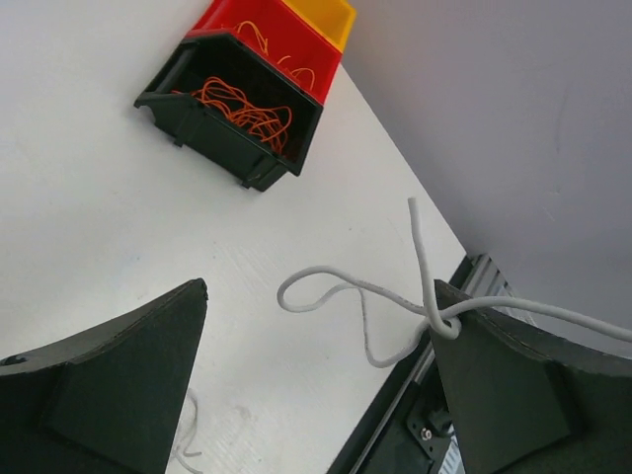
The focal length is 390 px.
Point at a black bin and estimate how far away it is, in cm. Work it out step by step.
Location: (196, 125)
Edge pixels: (168, 61), (301, 166)
Size in the image = √((301 − 168)² + (166 − 61)²) = 169 px
Physical size ≈ 18.7 cm
Depth = focal length × physical size ÷ size in the image = 390 × 18.7 ÷ 169 = 43.2 cm
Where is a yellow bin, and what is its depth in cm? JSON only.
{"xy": [330, 17], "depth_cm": 61.2}
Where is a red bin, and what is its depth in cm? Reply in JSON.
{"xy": [267, 25], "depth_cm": 52.6}
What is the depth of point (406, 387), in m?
0.523
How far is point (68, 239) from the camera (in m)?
0.342
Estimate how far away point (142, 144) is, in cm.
41.1
